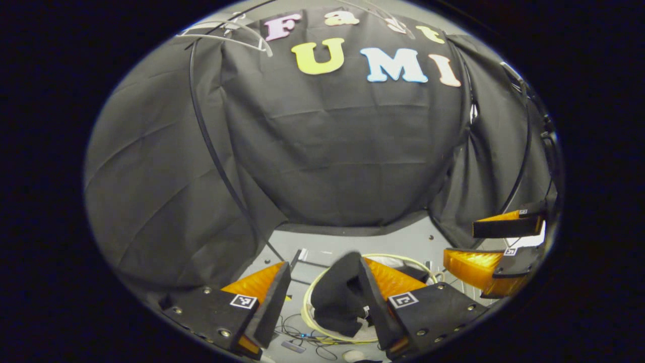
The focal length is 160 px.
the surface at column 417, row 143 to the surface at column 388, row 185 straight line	25.7 cm
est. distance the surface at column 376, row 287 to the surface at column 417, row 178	71.3 cm
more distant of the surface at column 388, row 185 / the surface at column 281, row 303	the surface at column 388, row 185
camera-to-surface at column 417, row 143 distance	57.3 cm
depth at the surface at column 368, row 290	7.7 cm
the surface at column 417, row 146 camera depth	57.8 cm
